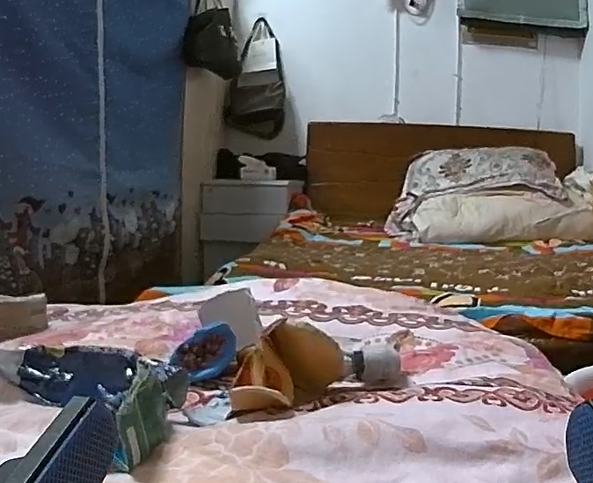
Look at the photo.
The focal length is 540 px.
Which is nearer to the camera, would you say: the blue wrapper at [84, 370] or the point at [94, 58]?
the blue wrapper at [84, 370]
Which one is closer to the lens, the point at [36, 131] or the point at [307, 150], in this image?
the point at [36, 131]
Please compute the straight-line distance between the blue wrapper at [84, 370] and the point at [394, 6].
about 9.4 feet
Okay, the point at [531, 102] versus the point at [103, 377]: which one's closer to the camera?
the point at [103, 377]
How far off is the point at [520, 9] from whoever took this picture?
about 8.3 feet
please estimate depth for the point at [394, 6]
about 9.0 feet
